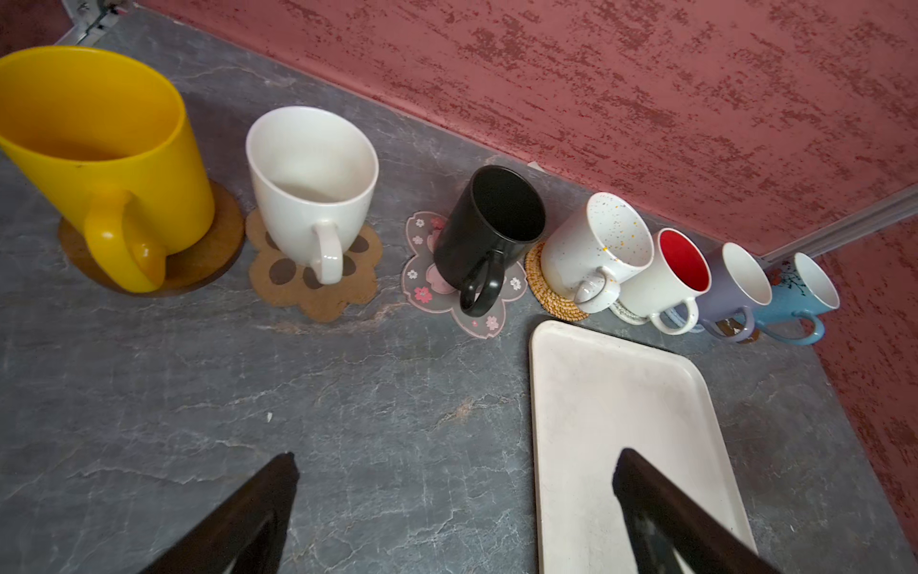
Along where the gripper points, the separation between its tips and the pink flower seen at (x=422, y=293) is 23cm.
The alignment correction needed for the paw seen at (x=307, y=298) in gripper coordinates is 12cm left and 5cm down.
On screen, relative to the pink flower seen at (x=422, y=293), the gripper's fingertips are lower.
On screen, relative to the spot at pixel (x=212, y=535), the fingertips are higher.
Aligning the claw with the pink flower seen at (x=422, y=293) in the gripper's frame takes 3cm left and 7cm down.
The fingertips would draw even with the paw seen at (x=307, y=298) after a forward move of 18cm.
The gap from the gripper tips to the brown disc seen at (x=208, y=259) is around 26cm.
